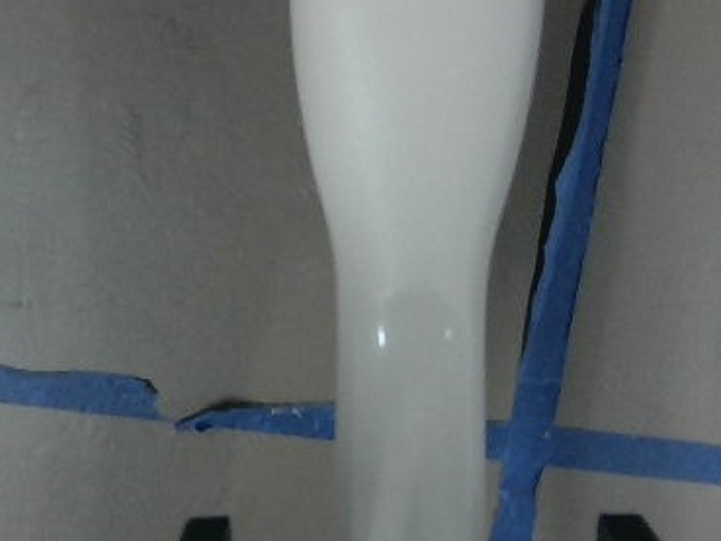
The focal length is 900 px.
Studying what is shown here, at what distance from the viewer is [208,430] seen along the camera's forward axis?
8.11 inches

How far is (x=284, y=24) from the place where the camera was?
181 millimetres

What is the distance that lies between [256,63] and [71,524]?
11.5 centimetres

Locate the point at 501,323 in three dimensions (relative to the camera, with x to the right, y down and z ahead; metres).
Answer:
(0.031, 0.011, 0.199)

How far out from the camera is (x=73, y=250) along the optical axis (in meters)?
0.194

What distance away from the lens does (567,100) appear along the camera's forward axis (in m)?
0.185

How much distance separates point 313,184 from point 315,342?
0.117ft

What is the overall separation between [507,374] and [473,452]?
0.214ft

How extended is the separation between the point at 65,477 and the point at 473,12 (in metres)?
0.144

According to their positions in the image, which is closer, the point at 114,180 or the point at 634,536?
the point at 634,536

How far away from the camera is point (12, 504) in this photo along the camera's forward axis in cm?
21.1

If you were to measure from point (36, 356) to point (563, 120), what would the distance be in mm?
125

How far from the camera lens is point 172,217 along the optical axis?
192mm

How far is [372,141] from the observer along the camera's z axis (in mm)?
132

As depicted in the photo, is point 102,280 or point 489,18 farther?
point 102,280

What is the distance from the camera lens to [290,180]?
19.0cm

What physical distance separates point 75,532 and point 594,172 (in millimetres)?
144

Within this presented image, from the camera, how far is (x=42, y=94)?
18.5cm

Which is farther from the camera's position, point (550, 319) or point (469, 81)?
point (550, 319)

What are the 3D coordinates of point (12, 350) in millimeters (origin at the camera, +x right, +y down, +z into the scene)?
(-77, 18, 201)

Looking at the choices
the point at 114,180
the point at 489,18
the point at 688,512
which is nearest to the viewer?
the point at 489,18

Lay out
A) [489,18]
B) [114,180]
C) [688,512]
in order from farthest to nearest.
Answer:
1. [688,512]
2. [114,180]
3. [489,18]

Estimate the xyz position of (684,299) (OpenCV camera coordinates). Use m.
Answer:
(0.071, 0.006, 0.198)
